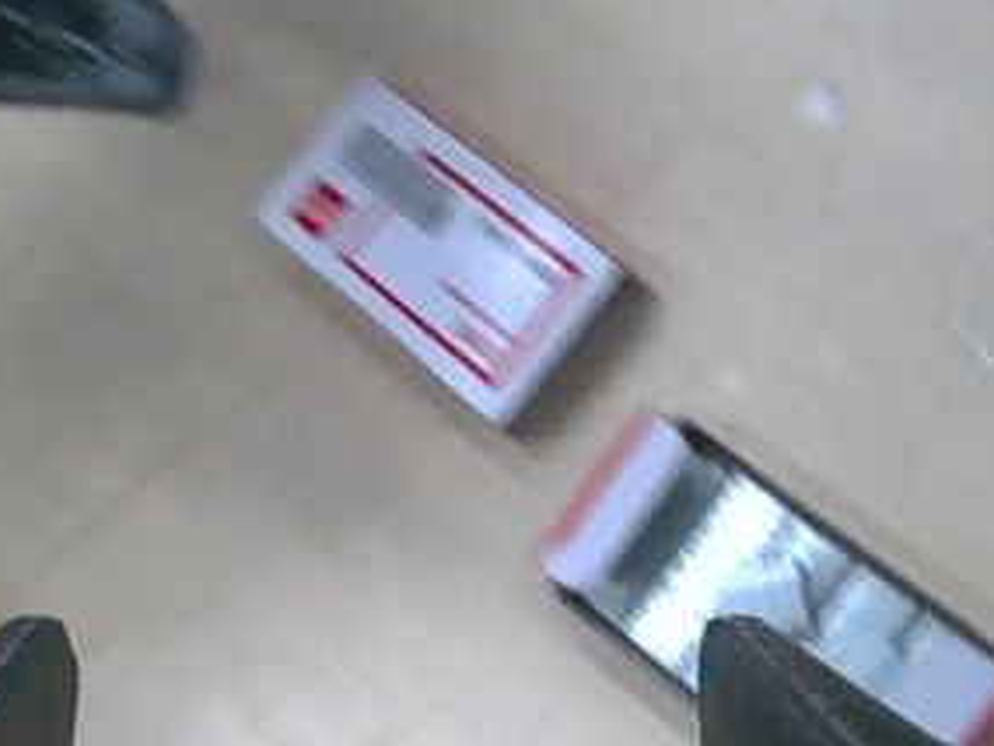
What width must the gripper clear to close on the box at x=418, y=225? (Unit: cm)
3.7 cm.

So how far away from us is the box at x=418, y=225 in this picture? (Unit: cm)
28.8 cm.

